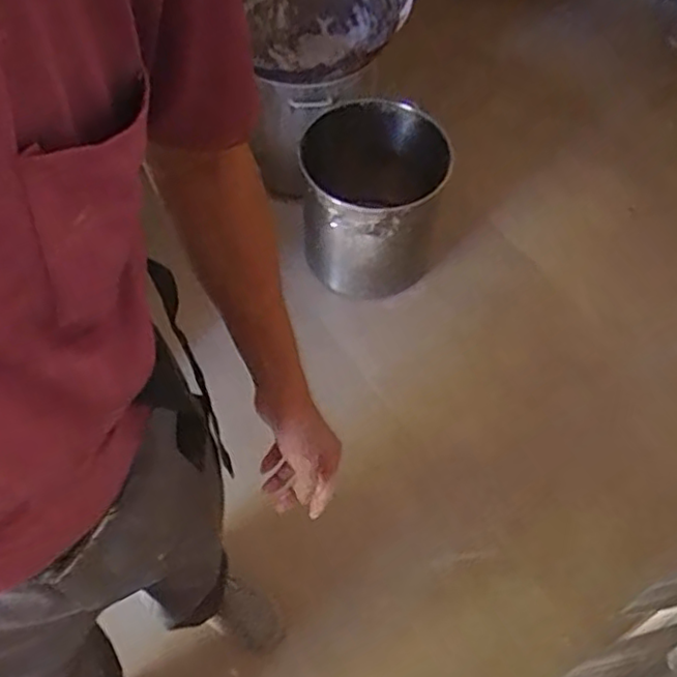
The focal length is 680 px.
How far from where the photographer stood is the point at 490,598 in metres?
1.387

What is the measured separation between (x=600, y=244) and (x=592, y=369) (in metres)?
0.407

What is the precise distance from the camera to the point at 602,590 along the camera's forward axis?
54.35 inches

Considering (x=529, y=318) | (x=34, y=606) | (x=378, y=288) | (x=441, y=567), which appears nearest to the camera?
(x=34, y=606)

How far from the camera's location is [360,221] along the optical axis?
1.454 meters

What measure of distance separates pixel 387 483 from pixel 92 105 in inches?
51.83

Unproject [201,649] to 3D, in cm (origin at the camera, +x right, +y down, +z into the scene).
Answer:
(-26.1, 59.2, 129.1)

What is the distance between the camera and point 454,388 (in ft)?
5.357

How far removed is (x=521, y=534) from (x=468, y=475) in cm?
16.8

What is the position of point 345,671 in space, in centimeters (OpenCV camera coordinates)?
(1.3, 63.4, 129.3)

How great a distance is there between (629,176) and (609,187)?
10.0 centimetres

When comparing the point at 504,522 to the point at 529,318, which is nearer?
the point at 504,522

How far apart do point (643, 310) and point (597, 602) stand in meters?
0.838

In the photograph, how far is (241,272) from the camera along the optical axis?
61.1 cm

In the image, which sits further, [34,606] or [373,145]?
[373,145]

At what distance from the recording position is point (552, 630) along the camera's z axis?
1.333 m

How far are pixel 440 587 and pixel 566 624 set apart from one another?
0.829ft

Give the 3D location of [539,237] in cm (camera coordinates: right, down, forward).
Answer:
(55.9, -28.0, 188.5)

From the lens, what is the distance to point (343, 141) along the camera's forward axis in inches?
63.82

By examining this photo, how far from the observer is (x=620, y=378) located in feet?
5.648

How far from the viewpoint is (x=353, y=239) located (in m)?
1.518

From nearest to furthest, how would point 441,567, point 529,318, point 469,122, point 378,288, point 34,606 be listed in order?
point 34,606, point 441,567, point 378,288, point 529,318, point 469,122

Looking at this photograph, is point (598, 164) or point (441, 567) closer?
point (441, 567)
